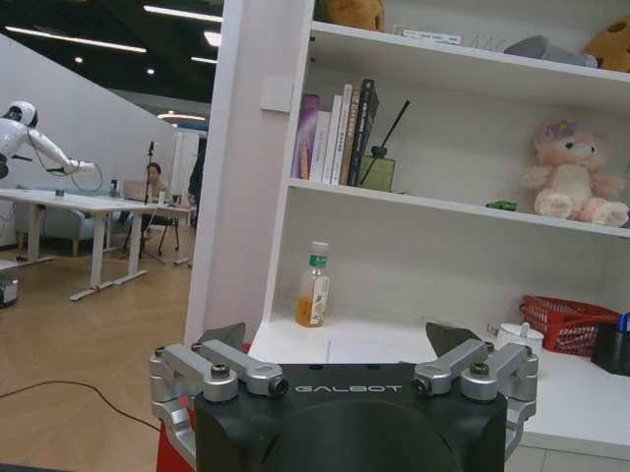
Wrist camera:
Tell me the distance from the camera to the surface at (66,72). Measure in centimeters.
369 cm

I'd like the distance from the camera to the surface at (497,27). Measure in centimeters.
93 cm

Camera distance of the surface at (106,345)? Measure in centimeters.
202 cm

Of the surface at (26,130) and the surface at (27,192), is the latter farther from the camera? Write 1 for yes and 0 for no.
1

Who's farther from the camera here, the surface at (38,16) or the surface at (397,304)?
the surface at (38,16)

